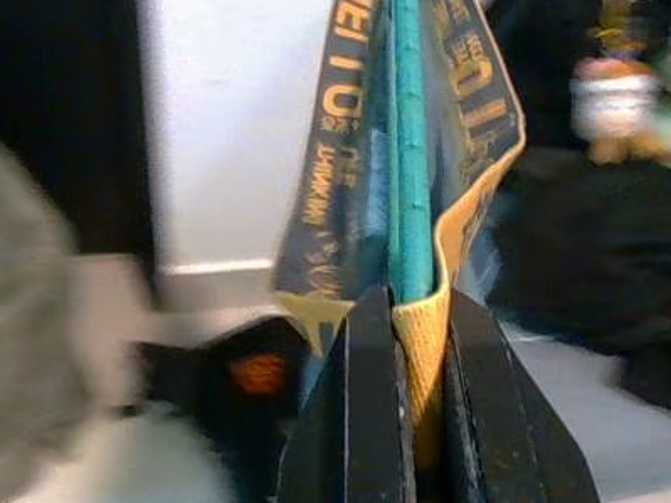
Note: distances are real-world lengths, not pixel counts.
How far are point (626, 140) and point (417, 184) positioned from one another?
75.4 cm

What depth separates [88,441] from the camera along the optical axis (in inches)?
37.07

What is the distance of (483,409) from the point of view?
74 mm

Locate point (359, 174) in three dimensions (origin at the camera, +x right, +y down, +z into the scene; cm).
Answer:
(0.5, -1.7, 14.4)

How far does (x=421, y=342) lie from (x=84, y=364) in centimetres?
99.9

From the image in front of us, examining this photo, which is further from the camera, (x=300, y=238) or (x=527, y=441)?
(x=300, y=238)

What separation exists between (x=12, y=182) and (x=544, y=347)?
621mm

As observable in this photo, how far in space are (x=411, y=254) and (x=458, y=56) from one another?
0.087m

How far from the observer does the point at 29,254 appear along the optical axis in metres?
0.753

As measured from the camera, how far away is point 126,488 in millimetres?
908

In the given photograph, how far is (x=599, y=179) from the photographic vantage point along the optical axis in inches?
29.57

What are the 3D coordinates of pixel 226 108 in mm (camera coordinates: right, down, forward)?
(-144, -190, 890)

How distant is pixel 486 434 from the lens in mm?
71

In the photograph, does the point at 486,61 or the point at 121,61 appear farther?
the point at 121,61

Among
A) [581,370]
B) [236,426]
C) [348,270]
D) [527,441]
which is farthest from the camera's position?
[236,426]

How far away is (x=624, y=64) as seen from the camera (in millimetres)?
753

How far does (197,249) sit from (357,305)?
38.65 inches

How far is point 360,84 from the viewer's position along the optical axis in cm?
15.4

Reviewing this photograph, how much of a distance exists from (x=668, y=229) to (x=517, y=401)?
2.391ft

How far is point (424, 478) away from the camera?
0.080 m

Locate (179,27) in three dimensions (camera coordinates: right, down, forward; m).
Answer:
(-0.188, -0.270, 0.806)

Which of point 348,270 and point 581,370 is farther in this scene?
point 581,370

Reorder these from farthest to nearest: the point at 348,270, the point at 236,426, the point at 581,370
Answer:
the point at 236,426 > the point at 581,370 > the point at 348,270
